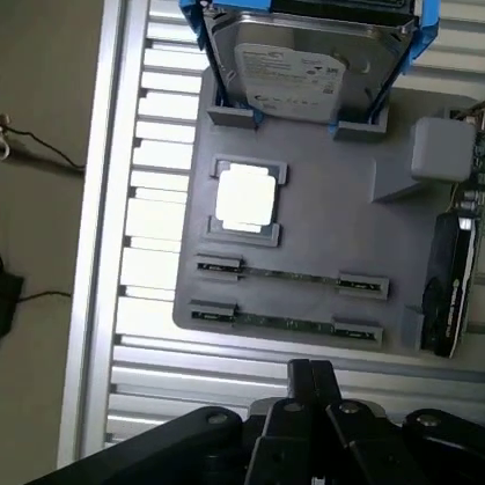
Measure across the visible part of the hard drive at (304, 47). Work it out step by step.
True size ≈ 10.9 cm
Edges: (196, 33), (409, 61)
Size in the image = sqrt((409 - 196)^2 + (61 - 33)^2) = 215 px
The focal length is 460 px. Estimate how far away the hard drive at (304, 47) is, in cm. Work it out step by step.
Distance = focal length * true size / size in the image = 460 * 10.9 / 215 = 23.3 cm
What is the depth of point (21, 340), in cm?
123.2
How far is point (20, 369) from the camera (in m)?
1.234
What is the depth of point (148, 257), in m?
0.364
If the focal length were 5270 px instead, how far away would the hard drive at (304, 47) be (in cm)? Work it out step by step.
Distance = focal length * true size / size in the image = 5270 * 10.9 / 215 = 267.2 cm
